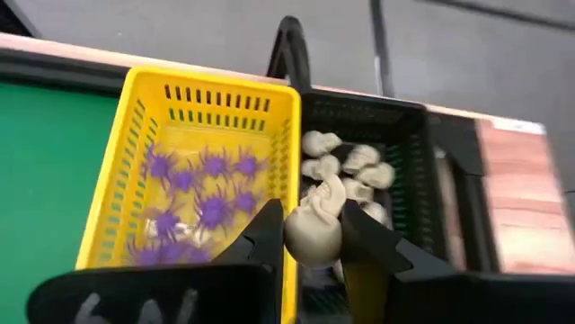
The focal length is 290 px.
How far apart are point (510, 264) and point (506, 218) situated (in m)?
0.043

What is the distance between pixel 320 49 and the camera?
138.5 centimetres

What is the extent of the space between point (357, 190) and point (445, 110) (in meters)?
0.144

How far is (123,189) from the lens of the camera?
0.565 ft

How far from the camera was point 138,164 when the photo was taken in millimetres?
190

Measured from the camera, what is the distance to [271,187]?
0.225 metres

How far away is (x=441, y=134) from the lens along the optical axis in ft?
0.879

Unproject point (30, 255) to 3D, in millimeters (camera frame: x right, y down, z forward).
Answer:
(-170, 60, 188)

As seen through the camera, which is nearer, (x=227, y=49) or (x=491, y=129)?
(x=491, y=129)

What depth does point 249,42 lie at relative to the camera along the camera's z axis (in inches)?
47.82

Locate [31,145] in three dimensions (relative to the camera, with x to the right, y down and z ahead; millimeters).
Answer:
(-191, -13, 213)

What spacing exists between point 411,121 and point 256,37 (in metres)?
1.137

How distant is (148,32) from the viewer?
1.089 metres

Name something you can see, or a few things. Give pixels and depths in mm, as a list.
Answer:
- black plastic bin (409,153): 244 mm
- yellow slotted plastic bin (135,136): 183 mm

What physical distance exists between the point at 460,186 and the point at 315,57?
3.956 feet

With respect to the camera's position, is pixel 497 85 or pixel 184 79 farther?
pixel 497 85

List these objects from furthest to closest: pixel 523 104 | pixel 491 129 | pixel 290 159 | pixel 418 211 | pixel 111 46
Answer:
pixel 523 104, pixel 111 46, pixel 491 129, pixel 418 211, pixel 290 159

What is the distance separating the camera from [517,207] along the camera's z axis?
11.38 inches
